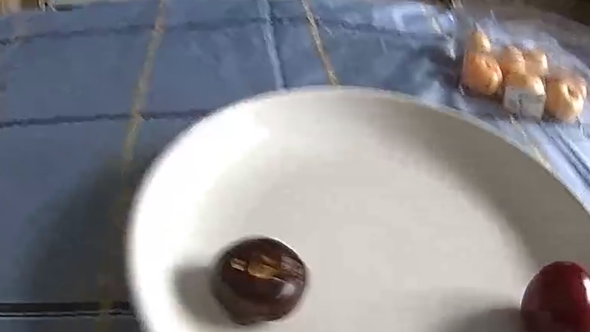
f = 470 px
**Question:** If a detector's box for the red fruit @ <560, 302> landed squarely on the dark brown fruit @ <260, 279>, is the box displaced to the right or left of where it belongs?
**Answer:** Left.

**Question:** Reading the scene right to left like a line of text, which comes first, the red fruit @ <560, 302> or the dark brown fruit @ <260, 279>?
**Answer:** The red fruit.

